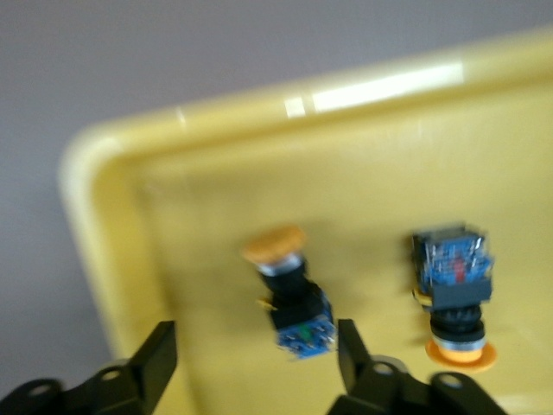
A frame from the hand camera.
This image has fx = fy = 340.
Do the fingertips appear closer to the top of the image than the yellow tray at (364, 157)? no
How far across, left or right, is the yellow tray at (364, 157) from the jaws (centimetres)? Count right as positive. +6.4
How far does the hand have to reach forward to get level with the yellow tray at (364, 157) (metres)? 0.050
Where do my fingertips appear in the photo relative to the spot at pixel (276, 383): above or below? above
